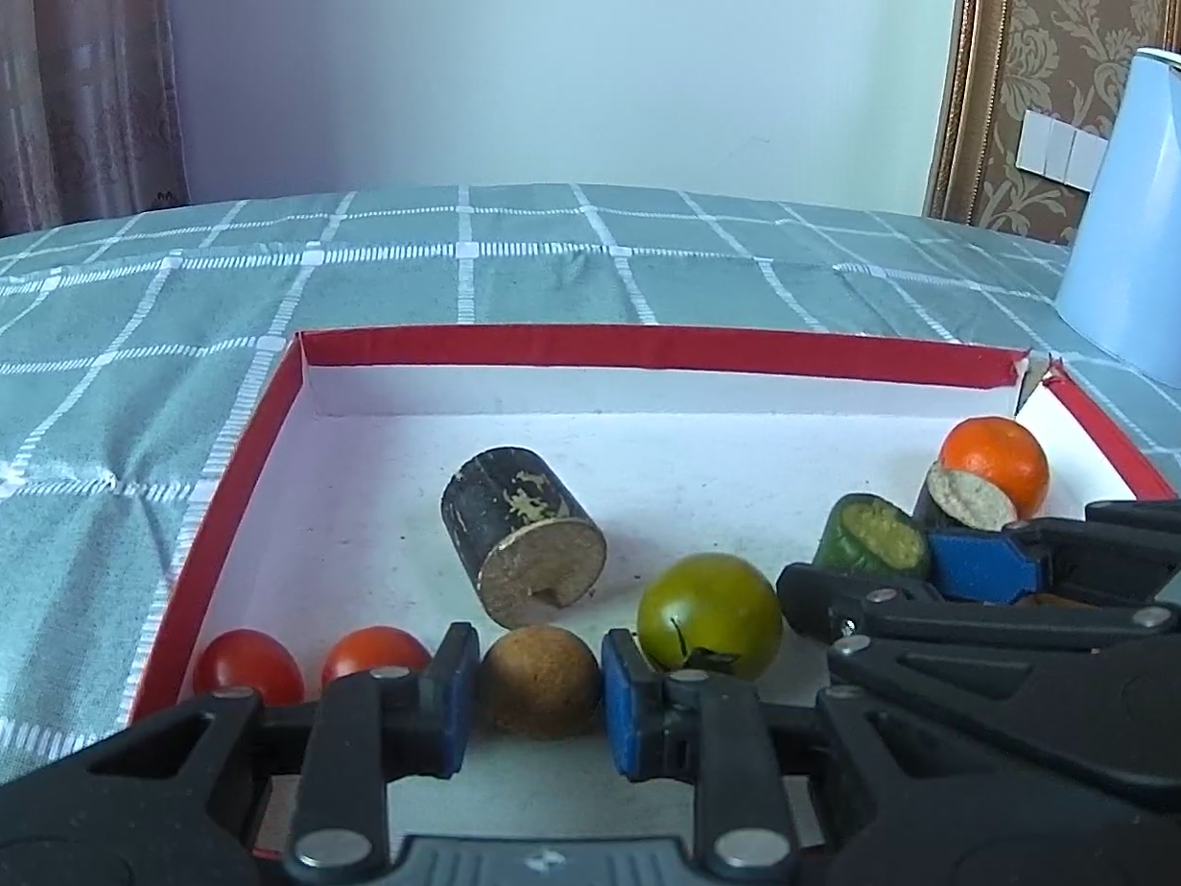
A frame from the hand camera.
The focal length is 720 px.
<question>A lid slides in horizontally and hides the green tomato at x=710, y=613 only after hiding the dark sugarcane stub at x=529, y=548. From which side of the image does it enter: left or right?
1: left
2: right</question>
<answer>1: left</answer>
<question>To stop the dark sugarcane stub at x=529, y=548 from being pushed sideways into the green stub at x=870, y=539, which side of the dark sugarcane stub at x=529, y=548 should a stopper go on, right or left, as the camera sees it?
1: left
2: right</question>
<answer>2: right</answer>
